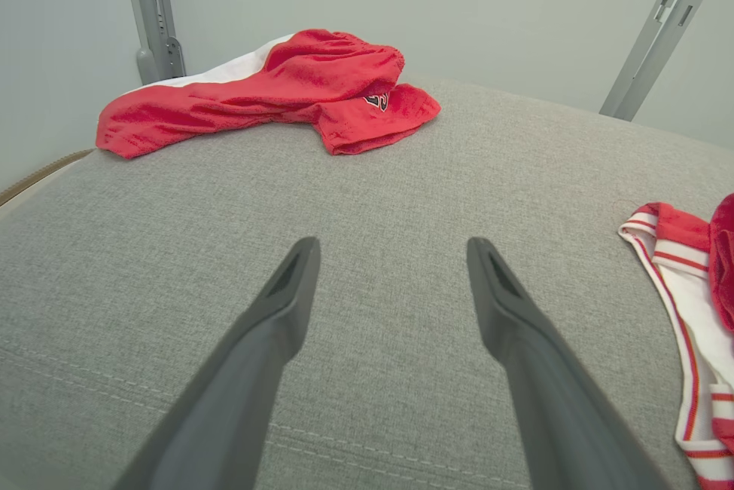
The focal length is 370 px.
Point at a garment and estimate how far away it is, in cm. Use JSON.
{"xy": [316, 79], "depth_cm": 33.3}
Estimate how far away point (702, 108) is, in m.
0.73
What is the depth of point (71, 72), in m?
0.57
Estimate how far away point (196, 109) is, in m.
0.29
